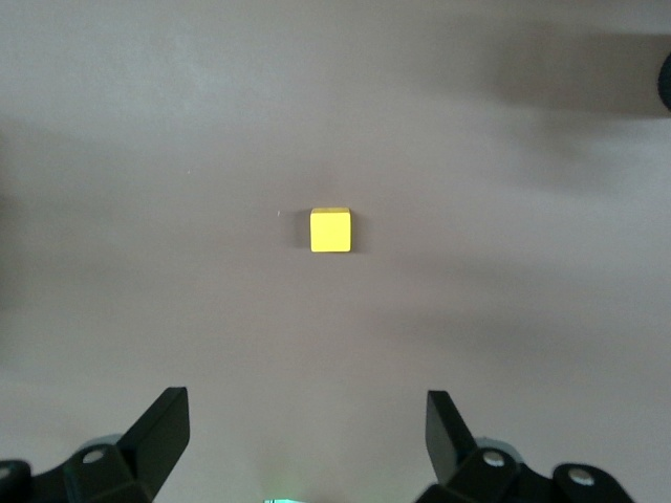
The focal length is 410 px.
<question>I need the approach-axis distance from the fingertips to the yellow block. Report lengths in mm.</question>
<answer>349 mm.</answer>
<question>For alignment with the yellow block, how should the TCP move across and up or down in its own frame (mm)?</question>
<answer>Go 4 mm right and 58 mm up.</answer>
